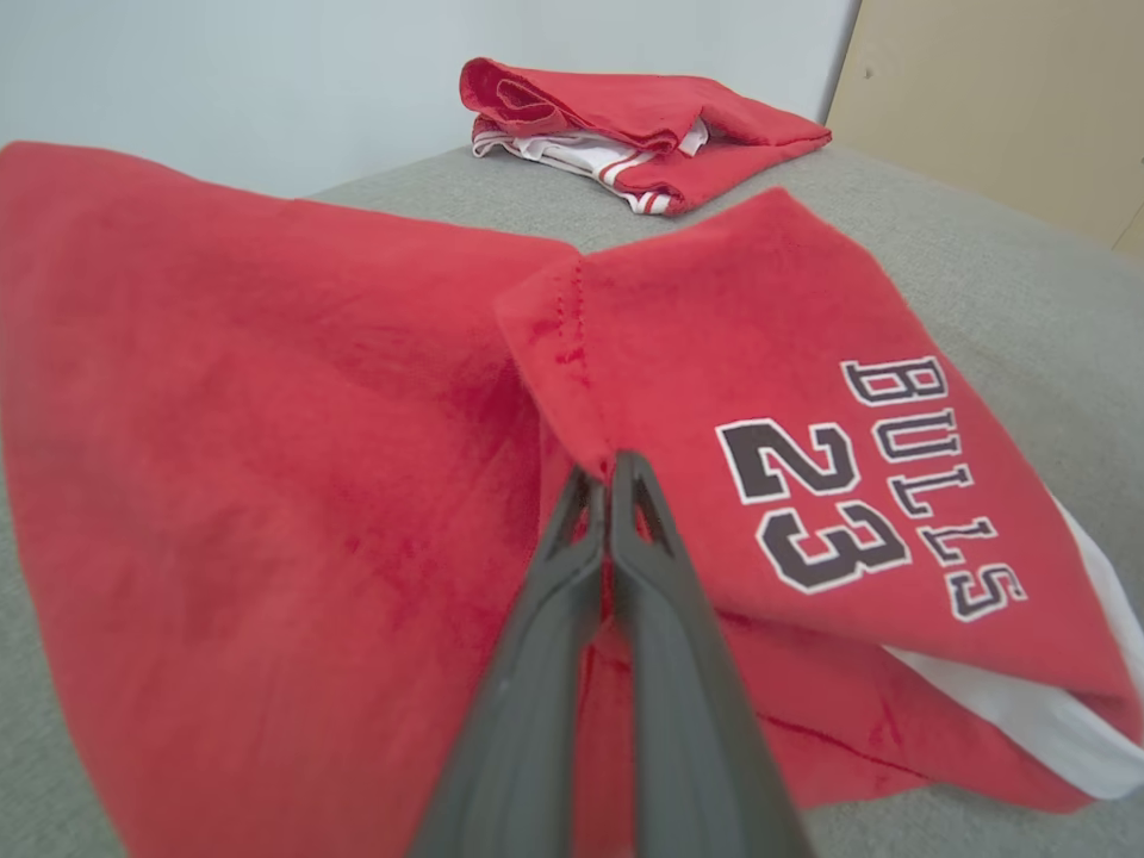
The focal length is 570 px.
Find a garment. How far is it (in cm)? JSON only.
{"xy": [660, 135], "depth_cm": 32.0}
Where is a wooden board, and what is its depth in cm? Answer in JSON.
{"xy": [999, 93], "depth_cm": 94.1}
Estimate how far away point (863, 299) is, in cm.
14.1
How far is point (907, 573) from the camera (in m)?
0.116
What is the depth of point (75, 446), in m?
0.116
